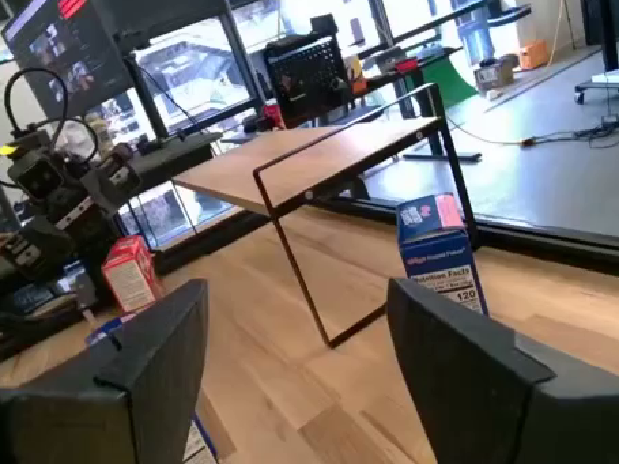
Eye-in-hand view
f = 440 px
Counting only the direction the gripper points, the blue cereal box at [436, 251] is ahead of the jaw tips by 15.2 cm.
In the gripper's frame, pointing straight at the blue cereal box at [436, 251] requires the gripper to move down.
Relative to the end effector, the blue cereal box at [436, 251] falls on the right.
